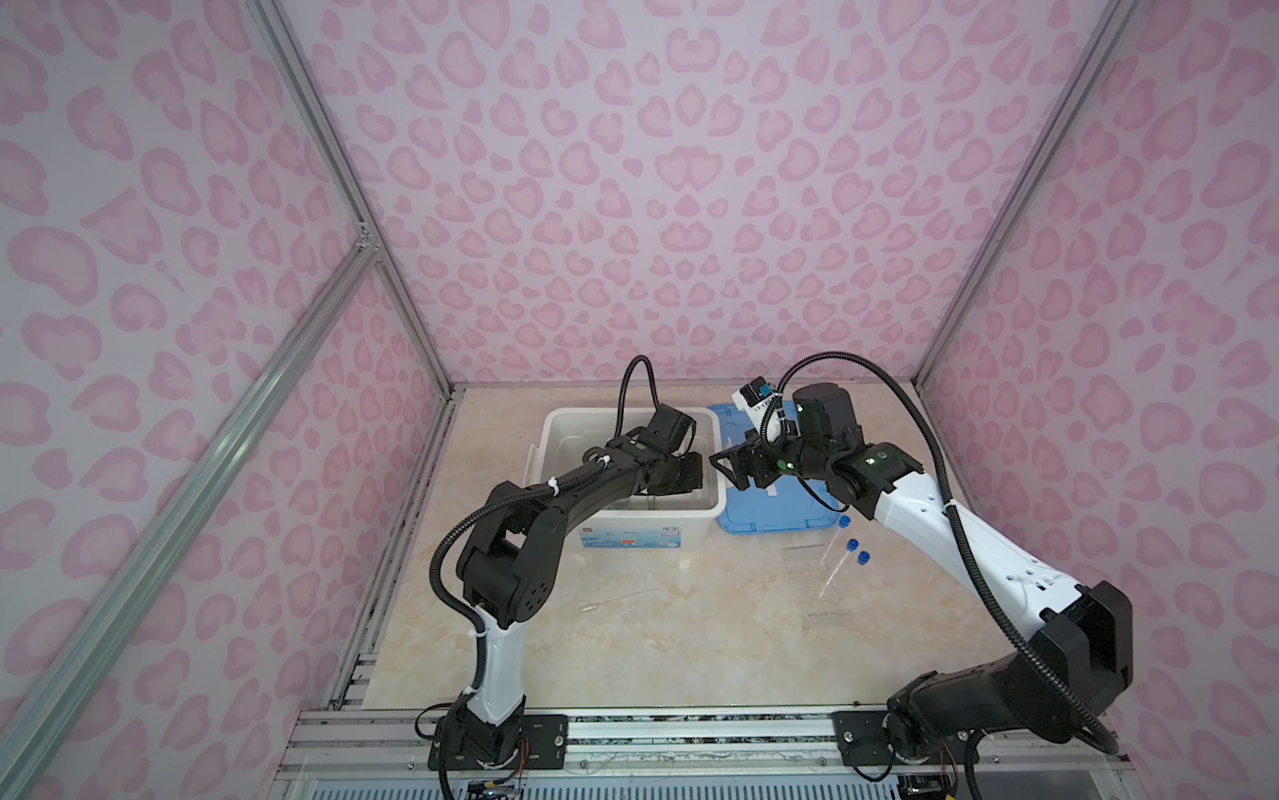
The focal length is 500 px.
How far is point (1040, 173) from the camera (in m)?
0.848
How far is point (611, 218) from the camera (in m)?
0.952
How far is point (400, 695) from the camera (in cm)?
79.5
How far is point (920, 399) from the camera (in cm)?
124.5
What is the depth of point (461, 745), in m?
0.740
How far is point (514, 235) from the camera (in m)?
0.973
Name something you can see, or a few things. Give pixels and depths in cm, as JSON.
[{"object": "clear plastic pipette", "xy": [588, 607], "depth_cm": 88.0}, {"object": "aluminium base rail", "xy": [362, 747], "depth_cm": 76.1}, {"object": "clear plastic bag", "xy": [815, 614], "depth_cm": 84.3}]
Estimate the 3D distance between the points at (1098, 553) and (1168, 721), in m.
0.229
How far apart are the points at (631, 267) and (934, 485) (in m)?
0.722
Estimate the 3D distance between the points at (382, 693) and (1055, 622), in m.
0.904
